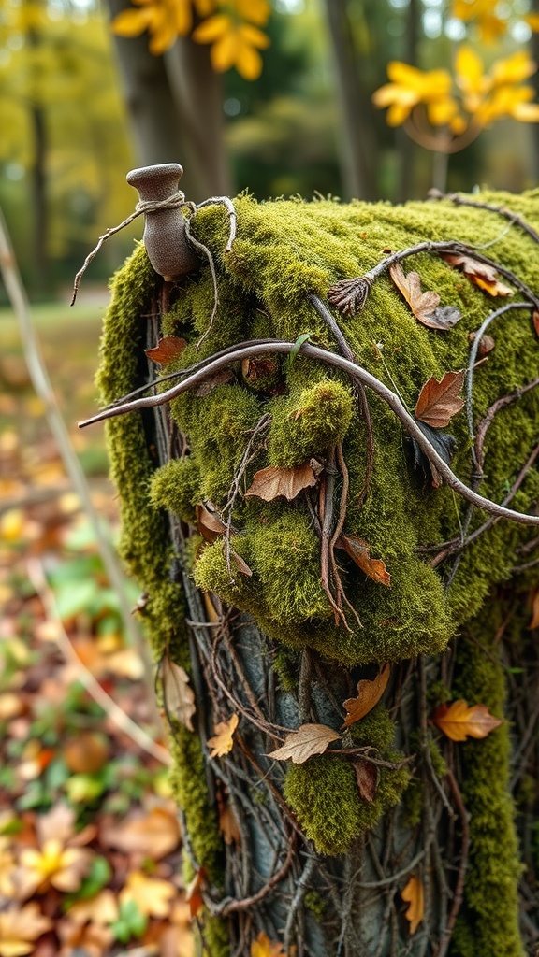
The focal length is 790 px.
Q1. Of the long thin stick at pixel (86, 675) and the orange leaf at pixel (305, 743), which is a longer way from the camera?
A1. The long thin stick

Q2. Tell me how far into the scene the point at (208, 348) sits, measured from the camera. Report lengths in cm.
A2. 59.6 cm

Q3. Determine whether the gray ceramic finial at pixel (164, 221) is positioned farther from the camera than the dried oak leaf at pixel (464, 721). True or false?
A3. False

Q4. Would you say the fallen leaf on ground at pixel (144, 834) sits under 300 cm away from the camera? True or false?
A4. True

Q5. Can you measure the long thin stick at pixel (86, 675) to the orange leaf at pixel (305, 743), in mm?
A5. 930 mm

